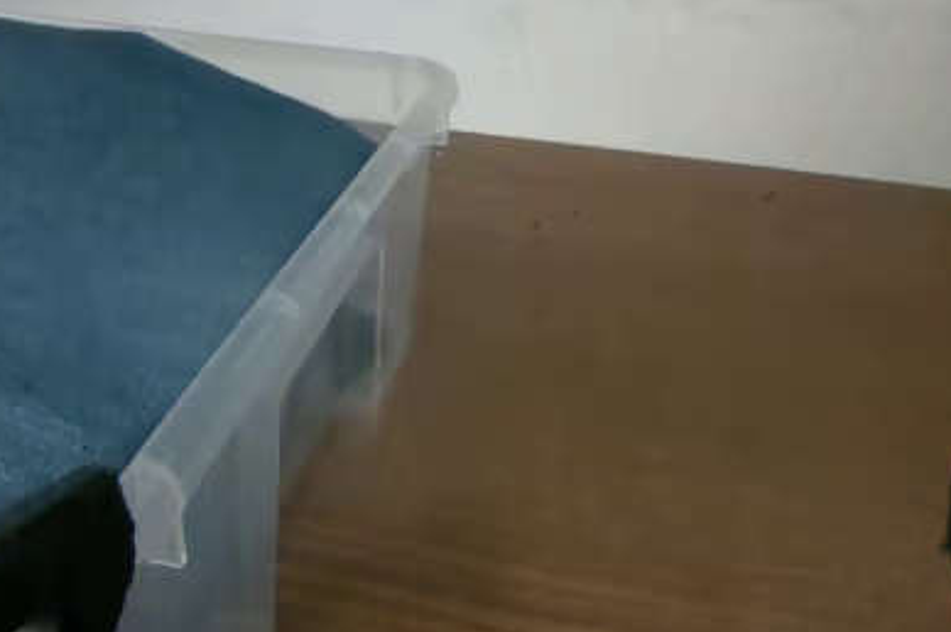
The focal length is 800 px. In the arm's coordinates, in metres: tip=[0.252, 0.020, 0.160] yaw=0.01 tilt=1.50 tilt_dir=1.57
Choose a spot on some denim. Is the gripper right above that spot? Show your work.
Denim: at (20, 221)
Spot straight below the gripper: below the image
Error right in the image: about -0.161 m
Error up in the image: about 0.167 m
Image right, in the arm's axes = (cos(yaw), sin(yaw)) = (cos(0.01), sin(0.01)) = (1.000, 0.010)
Image up, in the arm's axes = (-sin(yaw), cos(yaw)) = (-0.010, 1.000)
Move = error right * image right + error up * image up = -0.161 * (1.000, 0.010) + 0.167 * (-0.010, 1.000) = (-0.163, 0.165) m
Target = tip + move = (0.252, 0.020) + (-0.163, 0.165) = (0.089, 0.185) m
Length of the move = sqrt((-0.163)^2 + 0.165^2) = 0.232 m
Lined up (within 0.02 m)? 0.232 >= 0.02, so no
